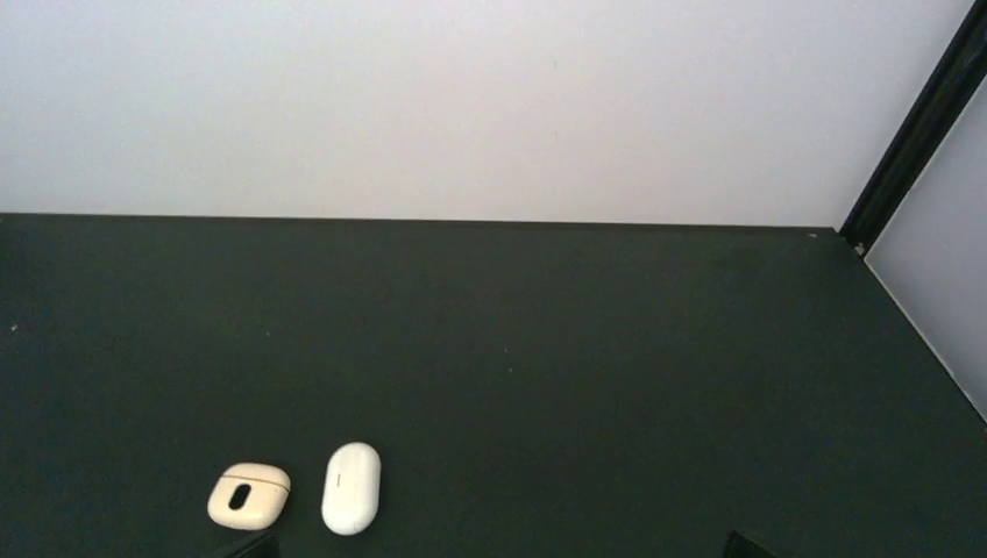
Input: Do you know how wide the beige case located at (251,514) is? (Unit: millimeters)
Output: about 52 millimetres
Input: Work out how far the beige case located at (251,514) is from the camera's viewpoint. (Unit: millimeters)
Output: about 350 millimetres
